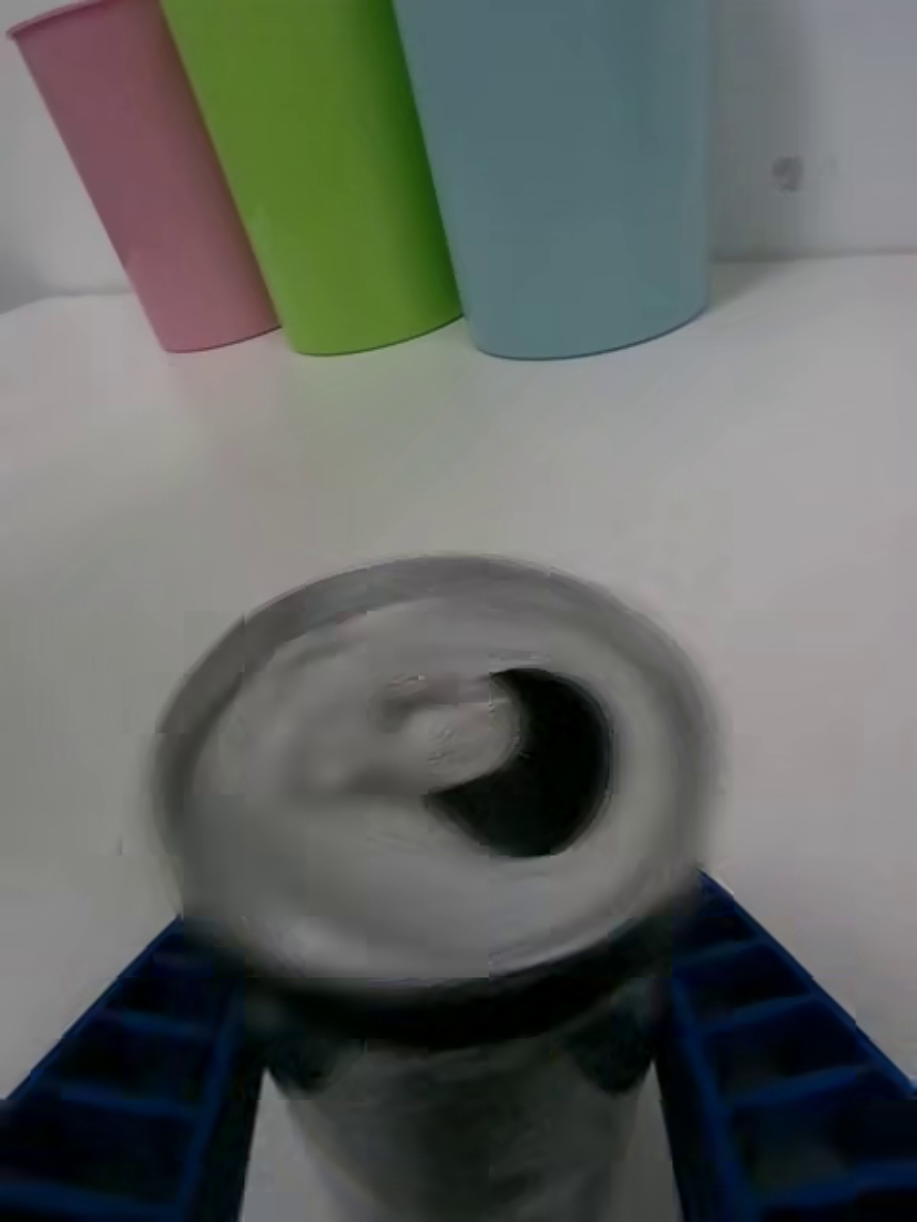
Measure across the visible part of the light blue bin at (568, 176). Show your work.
Real span ≈ 14.3 cm
Edge pixels: (436, 179), (707, 179)
Apparent span = 707 - 436 = 271 px
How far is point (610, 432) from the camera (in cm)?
33.6
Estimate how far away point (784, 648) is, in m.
0.209
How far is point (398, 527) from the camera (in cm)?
30.9
